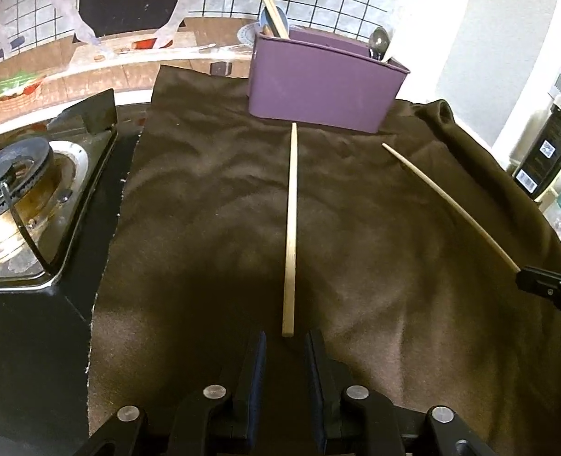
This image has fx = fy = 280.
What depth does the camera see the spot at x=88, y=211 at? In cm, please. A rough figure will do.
Approximately 18 cm
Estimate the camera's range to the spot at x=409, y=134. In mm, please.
Approximately 374 mm
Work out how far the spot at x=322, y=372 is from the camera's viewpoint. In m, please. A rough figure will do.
Approximately 0.08 m
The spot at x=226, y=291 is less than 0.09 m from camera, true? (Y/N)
N
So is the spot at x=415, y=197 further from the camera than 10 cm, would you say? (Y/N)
Y
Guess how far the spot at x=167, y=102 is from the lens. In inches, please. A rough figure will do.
Approximately 12 in
